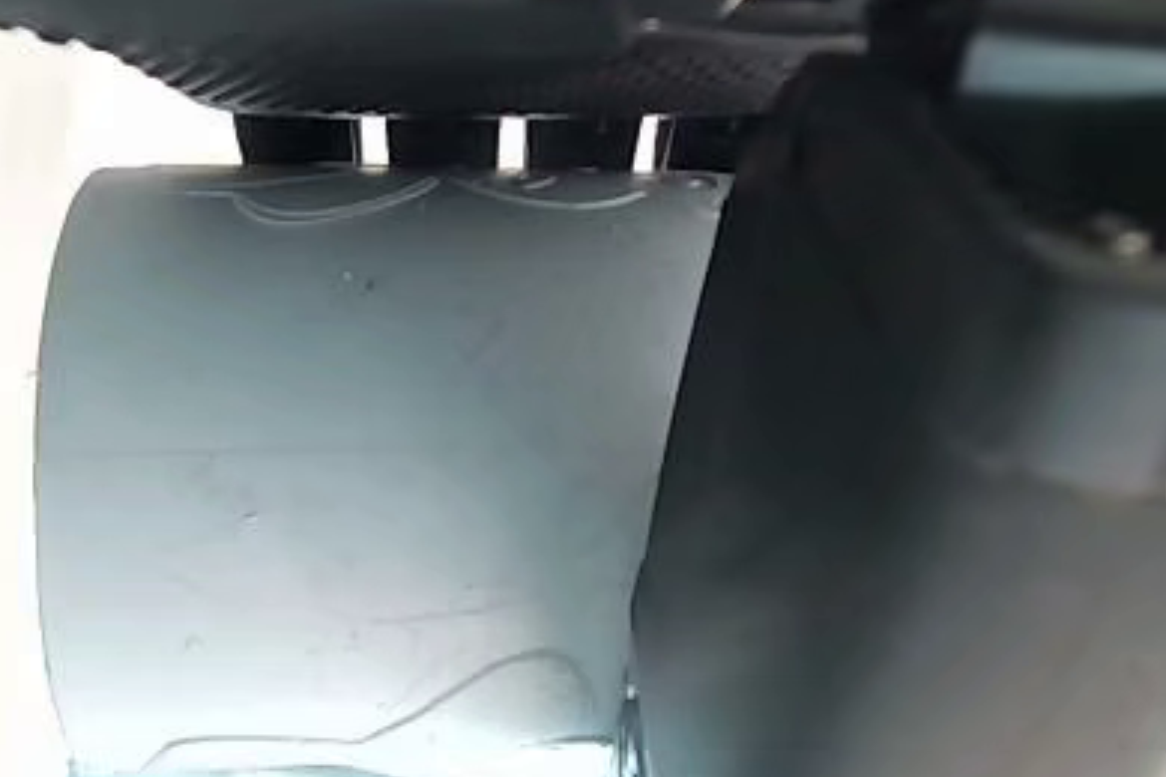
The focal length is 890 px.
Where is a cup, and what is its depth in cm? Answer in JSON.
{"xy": [360, 470], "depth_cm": 7.8}
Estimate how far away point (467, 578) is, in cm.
7.5
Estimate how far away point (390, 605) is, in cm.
7.6
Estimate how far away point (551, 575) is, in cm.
7.5
